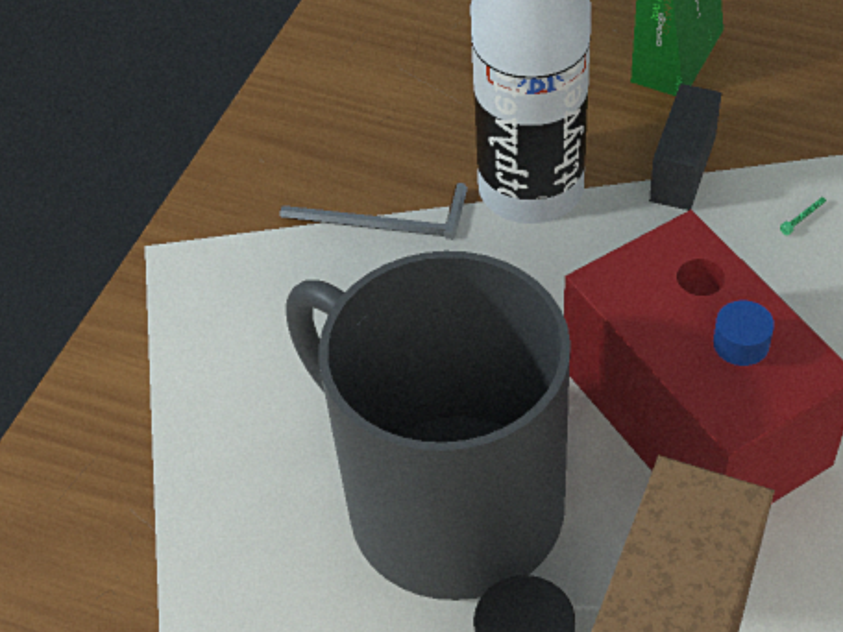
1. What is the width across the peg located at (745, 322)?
2.0cm
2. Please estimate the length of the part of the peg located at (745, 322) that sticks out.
1.2cm
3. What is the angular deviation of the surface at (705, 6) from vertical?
10 degrees
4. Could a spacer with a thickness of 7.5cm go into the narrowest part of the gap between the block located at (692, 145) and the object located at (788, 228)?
No
